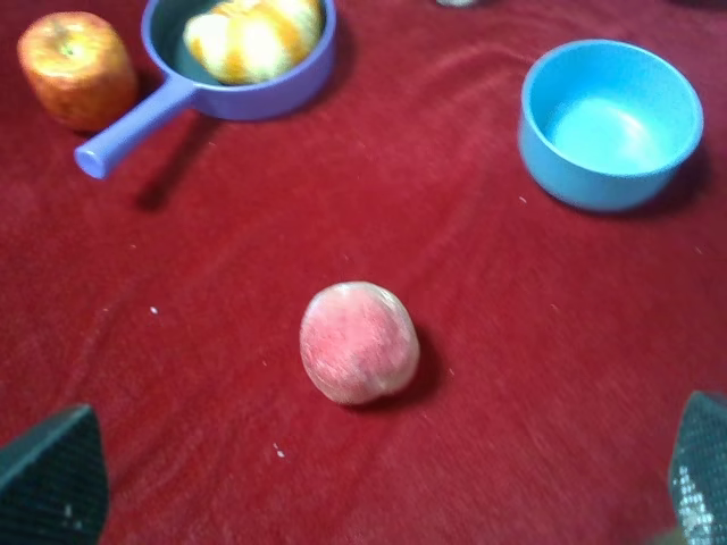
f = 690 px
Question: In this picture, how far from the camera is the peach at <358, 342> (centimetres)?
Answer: 37.0 cm

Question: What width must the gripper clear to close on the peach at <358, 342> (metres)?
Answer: 0.067 m

